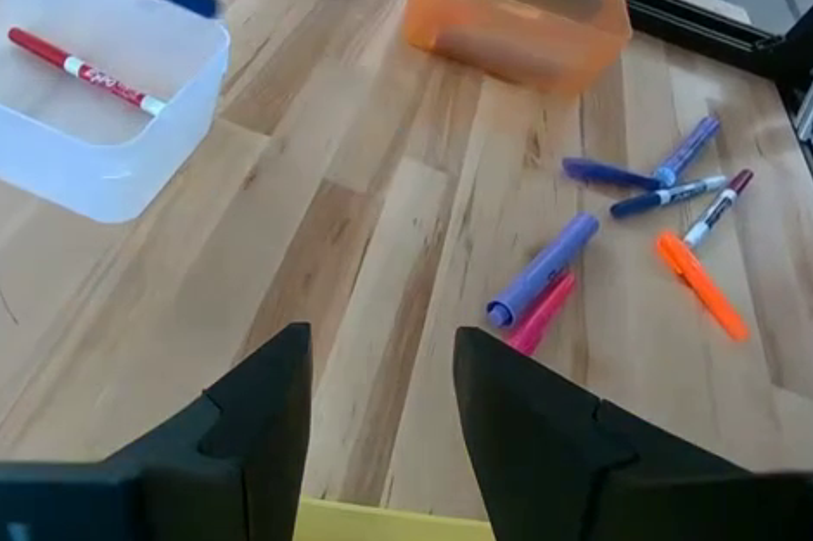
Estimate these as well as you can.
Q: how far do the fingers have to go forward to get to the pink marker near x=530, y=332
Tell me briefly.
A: About 18.9 centimeters, forward only.
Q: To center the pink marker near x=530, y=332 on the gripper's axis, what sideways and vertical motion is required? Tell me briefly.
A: You'd move 9.6 centimeters right and 9.3 centimeters down.
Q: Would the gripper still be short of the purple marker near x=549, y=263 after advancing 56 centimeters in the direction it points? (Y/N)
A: N
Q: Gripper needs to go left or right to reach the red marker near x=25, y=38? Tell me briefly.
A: Going by the photo, left.
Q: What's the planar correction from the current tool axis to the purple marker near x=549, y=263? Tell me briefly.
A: The gripper should go 11.7 centimeters right and 6.6 centimeters down.
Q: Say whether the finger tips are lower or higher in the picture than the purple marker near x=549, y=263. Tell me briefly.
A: The finger tips are lower in the picture.
